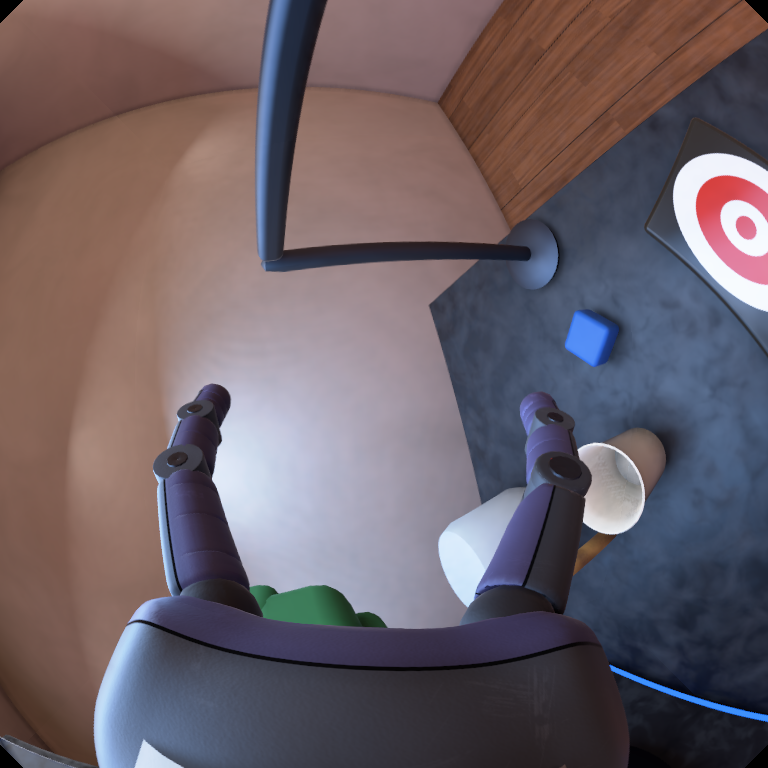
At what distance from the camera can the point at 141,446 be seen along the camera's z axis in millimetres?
663

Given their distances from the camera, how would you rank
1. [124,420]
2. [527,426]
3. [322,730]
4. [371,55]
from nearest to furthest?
[322,730] → [527,426] → [124,420] → [371,55]

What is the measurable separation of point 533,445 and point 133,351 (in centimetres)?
96.6

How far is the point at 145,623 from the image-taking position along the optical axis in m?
0.027

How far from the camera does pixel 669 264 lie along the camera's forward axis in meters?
0.202

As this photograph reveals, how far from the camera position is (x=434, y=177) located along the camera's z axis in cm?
115.5

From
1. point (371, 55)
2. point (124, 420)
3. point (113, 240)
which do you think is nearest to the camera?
point (124, 420)

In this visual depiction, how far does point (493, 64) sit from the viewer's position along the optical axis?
88.7 cm

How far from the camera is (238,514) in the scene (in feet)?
2.358

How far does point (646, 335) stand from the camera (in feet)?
0.812

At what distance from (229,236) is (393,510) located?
0.965 m

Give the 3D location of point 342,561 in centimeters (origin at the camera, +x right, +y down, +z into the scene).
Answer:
(-11.4, 49.0, 77.8)

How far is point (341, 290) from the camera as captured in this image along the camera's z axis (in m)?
0.922

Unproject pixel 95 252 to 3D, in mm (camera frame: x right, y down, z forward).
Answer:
(-955, -435, 676)

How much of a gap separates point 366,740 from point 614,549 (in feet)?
1.523

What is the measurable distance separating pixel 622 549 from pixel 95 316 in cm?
130.5

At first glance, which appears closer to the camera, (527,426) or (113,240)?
(527,426)

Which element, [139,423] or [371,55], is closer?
[139,423]

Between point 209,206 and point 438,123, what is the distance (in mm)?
1262

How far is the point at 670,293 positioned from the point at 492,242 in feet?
3.605

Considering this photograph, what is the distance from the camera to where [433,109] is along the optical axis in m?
1.303

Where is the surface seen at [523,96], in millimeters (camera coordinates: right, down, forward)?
(591, -1219, 858)
